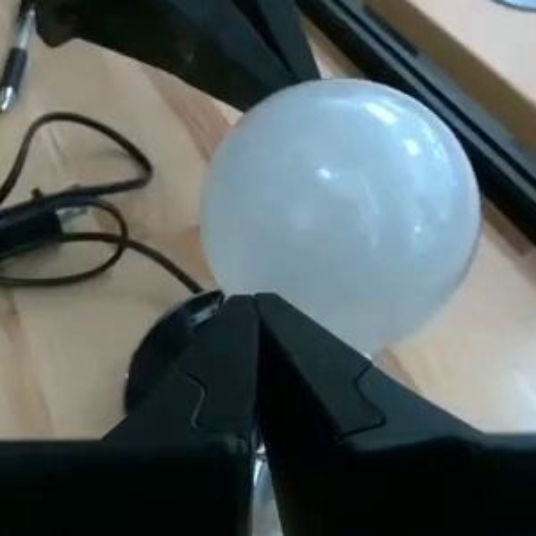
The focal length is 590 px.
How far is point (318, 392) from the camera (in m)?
0.07
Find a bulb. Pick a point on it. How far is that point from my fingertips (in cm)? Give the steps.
Where the fingertips would meet: at (269, 319), depth ≈ 10.9 cm
Bulb: at (340, 206), depth ≈ 12.0 cm
Ahead = object depth - fingertip depth = 12.0 - 10.9 = 1.1 cm
Right of the fingertips ≈ 1.6 cm
Down from the fingertips ≈ -2.1 cm
Total distance = √(ahead² + right² + down²) = √(1.1² + 1.6² + (-2.1)²) = 2.9 cm
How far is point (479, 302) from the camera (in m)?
0.27
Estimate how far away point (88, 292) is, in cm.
25.4
